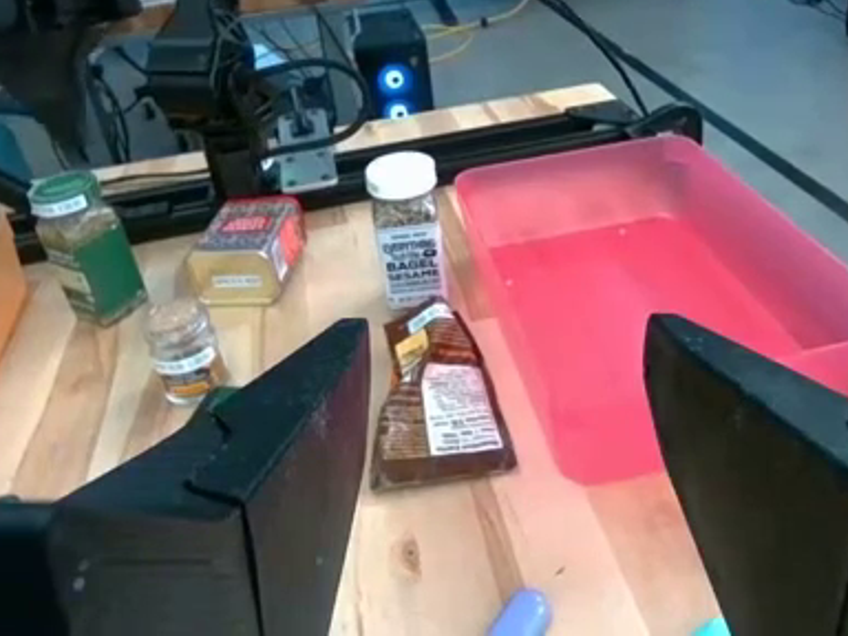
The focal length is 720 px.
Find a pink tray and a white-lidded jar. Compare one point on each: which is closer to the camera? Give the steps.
Pink tray: pixel (621, 235), depth ≈ 59.3 cm
White-lidded jar: pixel (400, 173), depth ≈ 47.9 cm
Comparison: 47.9 < 59.3
Closer: white-lidded jar
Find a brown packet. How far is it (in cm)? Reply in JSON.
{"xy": [444, 438], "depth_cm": 40.9}
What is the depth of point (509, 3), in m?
4.892
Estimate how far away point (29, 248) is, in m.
0.624
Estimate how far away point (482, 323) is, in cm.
50.4
